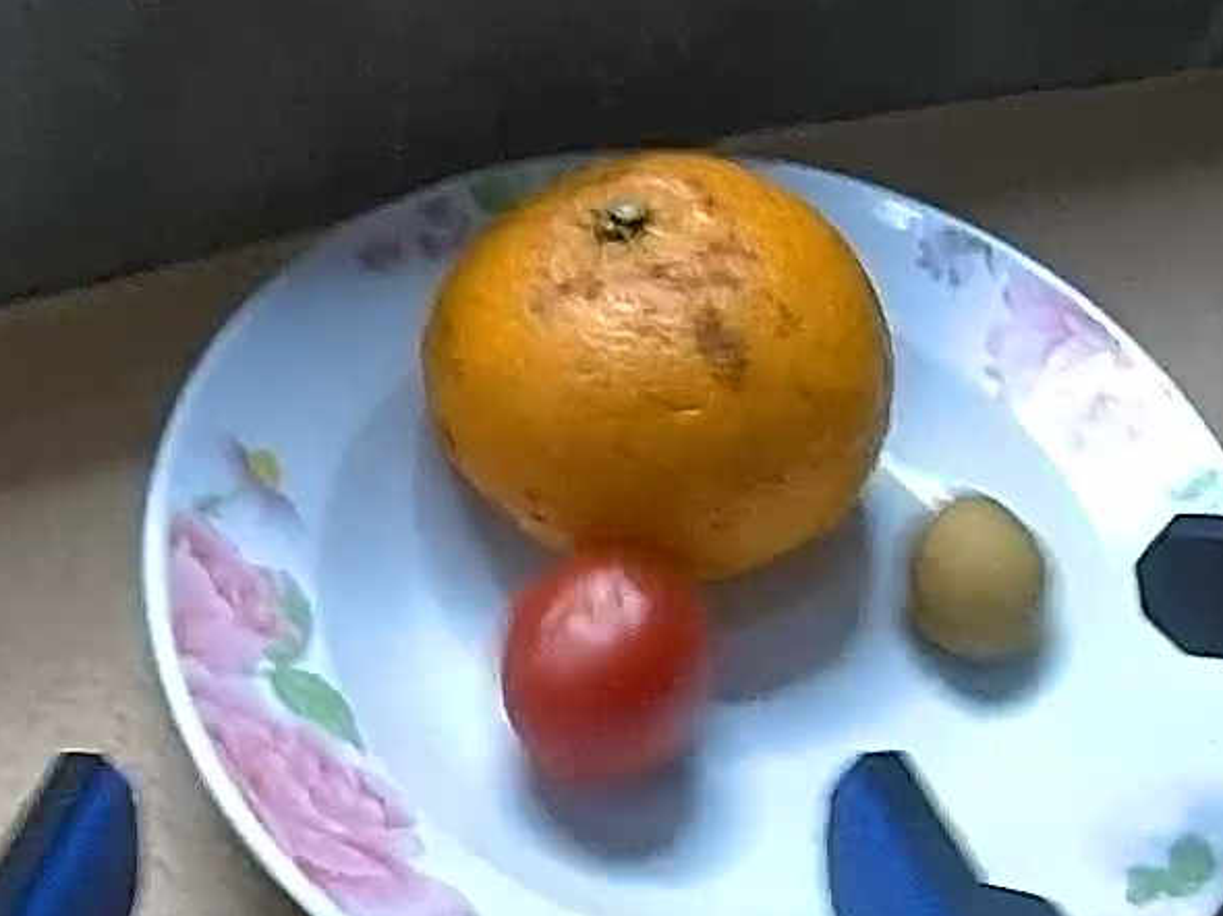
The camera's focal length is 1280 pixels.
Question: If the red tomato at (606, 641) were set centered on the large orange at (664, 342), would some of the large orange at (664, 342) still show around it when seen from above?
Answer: yes

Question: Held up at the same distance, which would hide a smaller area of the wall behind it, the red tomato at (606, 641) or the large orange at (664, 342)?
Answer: the red tomato

